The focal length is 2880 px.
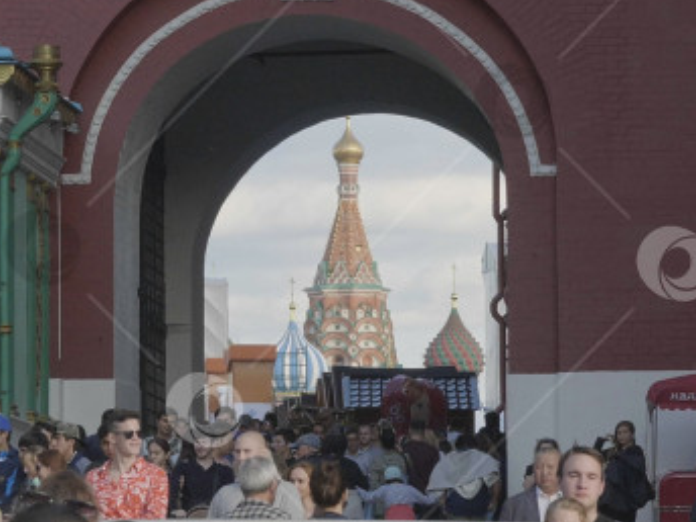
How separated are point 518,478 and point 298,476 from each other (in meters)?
15.2

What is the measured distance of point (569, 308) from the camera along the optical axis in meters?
29.8

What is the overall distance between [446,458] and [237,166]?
1208cm

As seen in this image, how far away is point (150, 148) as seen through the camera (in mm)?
32054

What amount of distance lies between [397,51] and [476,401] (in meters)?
21.0

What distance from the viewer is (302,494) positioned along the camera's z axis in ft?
49.0

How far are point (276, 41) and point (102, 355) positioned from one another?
4.21 meters

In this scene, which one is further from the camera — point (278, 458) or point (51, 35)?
point (51, 35)

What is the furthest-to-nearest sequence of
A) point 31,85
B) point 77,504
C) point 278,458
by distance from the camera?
point 31,85, point 278,458, point 77,504

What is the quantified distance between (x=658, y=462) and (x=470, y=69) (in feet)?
16.1

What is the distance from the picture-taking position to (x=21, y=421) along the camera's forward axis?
2730cm

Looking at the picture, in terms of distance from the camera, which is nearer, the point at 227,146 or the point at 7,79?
the point at 7,79

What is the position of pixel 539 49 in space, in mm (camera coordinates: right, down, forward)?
(1989, -2200, 30009)

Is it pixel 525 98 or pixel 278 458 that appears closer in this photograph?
pixel 278 458

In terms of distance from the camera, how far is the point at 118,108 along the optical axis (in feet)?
99.6

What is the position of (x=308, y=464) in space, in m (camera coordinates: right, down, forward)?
(-0.20, 1.03, 14.53)

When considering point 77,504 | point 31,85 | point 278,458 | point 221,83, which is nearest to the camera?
point 77,504

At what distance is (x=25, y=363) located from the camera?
27.9 m

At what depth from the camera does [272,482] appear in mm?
13091

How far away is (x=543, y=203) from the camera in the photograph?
30.3 m

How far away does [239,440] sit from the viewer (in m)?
14.6

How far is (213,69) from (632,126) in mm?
5245

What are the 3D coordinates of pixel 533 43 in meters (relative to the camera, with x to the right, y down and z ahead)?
(1.93, -2.26, 30.02)
